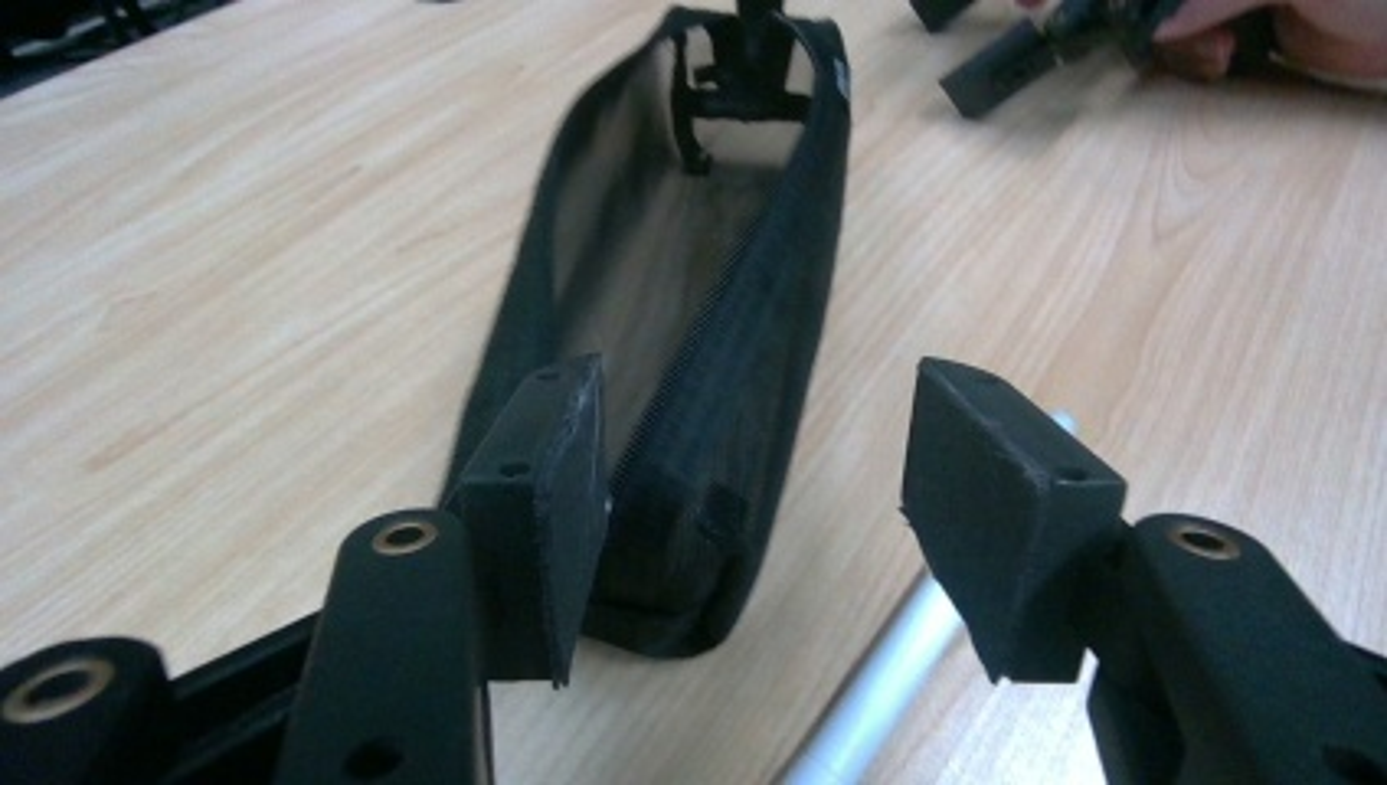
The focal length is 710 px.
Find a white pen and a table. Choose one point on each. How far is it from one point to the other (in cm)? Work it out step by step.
White pen: at (891, 672), depth ≈ 16.8 cm
Table: at (246, 246), depth ≈ 27.0 cm
Gap in the image plane ≈ 24.9 cm
Depth gap = 27.0 − 16.8 = 10.2 cm
Distance = √(gap in the image plane² + depth gap²) = √(24.9² + 10.2²) = 26.9 cm
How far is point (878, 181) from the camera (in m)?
0.283
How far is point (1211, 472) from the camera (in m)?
0.200
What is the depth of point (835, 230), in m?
0.185
